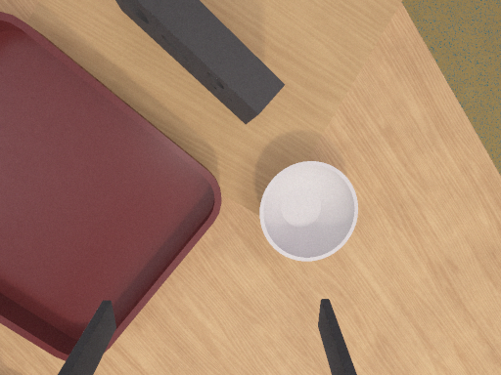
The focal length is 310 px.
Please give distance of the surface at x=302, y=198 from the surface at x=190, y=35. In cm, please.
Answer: Roughly 21 centimeters.
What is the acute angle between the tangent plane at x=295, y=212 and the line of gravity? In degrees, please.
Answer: Roughly 90 deg.
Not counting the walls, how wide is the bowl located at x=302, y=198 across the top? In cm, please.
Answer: Roughly 10 centimeters.
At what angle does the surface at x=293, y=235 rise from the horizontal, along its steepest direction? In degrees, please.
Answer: Roughly 39 deg.
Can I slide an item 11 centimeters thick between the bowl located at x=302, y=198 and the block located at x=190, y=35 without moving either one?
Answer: No.
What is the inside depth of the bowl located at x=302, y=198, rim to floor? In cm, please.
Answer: Roughly 3 centimeters.
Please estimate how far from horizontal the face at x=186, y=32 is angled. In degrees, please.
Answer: Roughly 0 deg.
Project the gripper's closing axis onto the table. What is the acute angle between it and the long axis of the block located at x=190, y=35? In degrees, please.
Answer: Roughly 42 deg.
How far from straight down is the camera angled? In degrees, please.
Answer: Roughly 10 deg.
